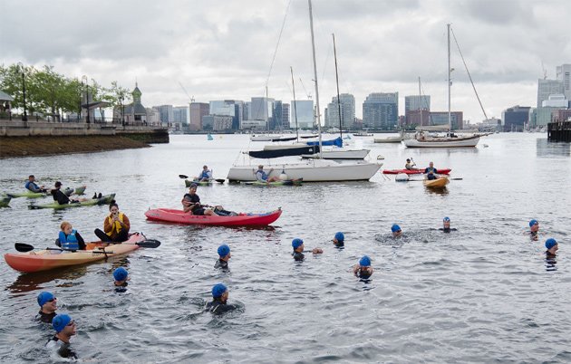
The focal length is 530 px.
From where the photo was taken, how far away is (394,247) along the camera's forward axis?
21781 millimetres

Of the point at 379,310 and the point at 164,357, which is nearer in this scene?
the point at 164,357

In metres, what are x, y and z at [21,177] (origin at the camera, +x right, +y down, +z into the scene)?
(-24.78, -0.38, 49.78)

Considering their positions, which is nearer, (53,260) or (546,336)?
(546,336)

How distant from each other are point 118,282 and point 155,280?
4.05 feet

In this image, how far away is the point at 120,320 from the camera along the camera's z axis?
14453mm

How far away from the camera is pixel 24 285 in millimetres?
17719

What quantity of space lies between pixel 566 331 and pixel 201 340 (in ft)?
29.9

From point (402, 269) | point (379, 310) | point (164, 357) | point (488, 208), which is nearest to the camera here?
point (164, 357)

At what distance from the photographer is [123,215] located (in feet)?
71.7

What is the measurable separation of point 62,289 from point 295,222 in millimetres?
13590

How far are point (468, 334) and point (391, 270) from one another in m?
5.38

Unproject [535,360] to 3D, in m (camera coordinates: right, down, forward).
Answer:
(5.58, 4.00, 11.87)

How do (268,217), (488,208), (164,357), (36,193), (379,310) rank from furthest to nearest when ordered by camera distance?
(36,193)
(488,208)
(268,217)
(379,310)
(164,357)

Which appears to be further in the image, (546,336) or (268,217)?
(268,217)

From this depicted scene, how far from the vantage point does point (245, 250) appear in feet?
72.3

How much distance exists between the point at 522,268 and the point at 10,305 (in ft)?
54.8

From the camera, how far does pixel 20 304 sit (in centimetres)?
1591

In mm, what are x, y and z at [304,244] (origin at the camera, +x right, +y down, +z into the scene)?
(797, 2663, 22766)

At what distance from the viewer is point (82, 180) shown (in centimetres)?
4884

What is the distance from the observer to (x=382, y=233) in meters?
24.7

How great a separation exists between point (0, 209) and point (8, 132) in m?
50.5

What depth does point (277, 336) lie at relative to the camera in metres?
13.4
